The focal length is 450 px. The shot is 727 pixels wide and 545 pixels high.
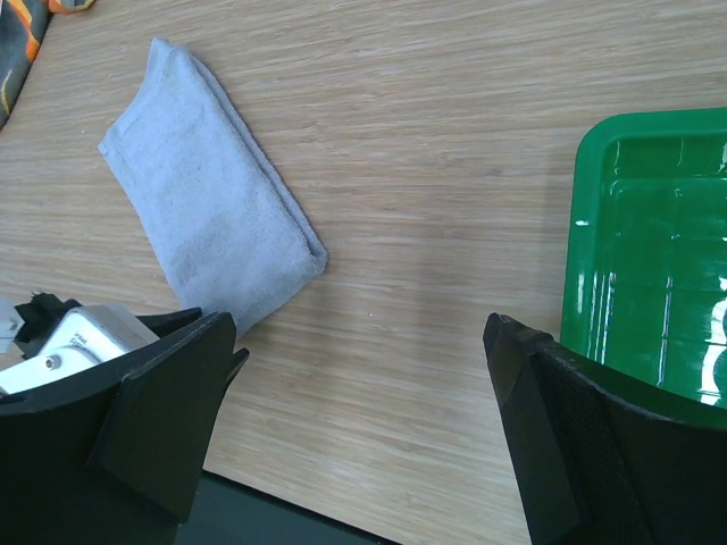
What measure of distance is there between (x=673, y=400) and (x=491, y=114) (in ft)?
0.772

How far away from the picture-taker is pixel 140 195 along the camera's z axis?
40.0 cm

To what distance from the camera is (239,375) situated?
355 mm

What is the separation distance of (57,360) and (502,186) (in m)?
0.242

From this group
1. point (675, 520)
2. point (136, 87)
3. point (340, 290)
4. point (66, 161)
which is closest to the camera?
point (675, 520)

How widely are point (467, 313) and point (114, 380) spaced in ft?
0.731

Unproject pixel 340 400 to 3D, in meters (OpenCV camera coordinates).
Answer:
(-0.018, 0.091, 0.314)

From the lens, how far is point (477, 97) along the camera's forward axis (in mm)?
282

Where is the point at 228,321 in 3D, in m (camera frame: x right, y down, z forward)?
(-0.045, 0.016, 0.146)

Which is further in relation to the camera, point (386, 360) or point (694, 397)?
point (386, 360)

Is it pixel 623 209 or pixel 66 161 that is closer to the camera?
pixel 623 209

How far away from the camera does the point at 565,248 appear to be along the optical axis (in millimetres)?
254

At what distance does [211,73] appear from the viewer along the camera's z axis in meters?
0.386

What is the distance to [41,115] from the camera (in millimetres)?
502

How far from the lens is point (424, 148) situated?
0.296 m

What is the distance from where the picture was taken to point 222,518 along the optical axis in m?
0.352

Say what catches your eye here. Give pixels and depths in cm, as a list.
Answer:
- counter (432, 170): 29.3 cm
- green tray (591, 148): 19.7 cm

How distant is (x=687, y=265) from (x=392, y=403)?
0.187 meters
